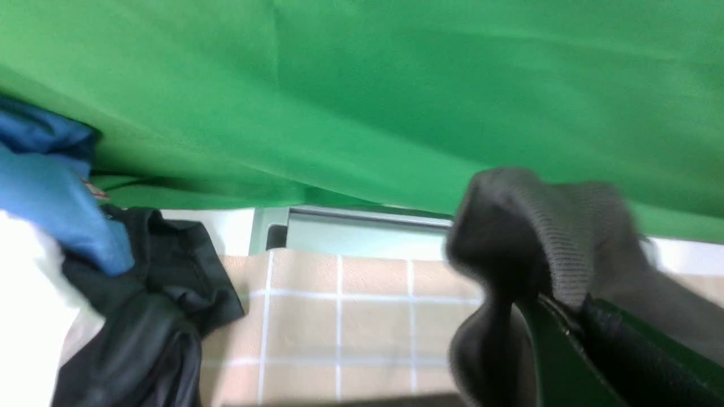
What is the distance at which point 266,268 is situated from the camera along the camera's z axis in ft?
1.028

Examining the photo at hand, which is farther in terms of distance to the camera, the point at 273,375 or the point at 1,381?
the point at 273,375

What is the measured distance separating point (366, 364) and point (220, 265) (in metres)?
0.107

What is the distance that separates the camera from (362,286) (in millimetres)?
329

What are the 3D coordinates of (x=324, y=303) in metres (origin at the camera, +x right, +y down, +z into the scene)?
(-0.024, 0.058, 0.317)

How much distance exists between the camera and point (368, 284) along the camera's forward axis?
33.1cm

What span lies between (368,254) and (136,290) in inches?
5.65

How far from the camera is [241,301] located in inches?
12.14

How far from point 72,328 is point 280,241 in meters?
0.131

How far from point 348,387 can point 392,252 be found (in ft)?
0.294

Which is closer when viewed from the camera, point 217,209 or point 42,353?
point 42,353

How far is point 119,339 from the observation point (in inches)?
9.32

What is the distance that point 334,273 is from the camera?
1.065 feet

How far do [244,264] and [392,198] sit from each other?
0.101m

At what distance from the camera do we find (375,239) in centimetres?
34.1

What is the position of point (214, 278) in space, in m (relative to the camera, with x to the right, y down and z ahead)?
(-0.086, 0.040, 0.294)

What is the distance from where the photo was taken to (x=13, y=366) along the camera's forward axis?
211mm

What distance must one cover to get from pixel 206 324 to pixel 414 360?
13.0 centimetres

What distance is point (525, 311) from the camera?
107 mm

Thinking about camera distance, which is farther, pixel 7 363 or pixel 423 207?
pixel 423 207

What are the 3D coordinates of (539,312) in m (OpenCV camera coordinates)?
(0.036, 0.021, 0.105)
